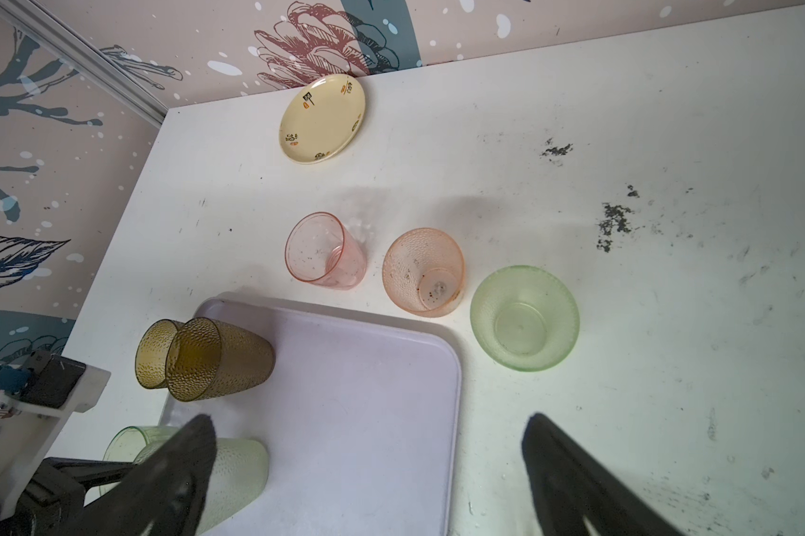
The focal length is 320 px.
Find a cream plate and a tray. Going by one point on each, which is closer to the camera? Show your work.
Cream plate: at (326, 112), depth: about 50.3 cm
Tray: at (351, 414), depth: about 34.0 cm
Depths: 34.0 < 50.3
Answer: tray
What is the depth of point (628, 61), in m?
0.344
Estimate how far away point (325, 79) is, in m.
0.511
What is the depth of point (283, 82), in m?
0.583
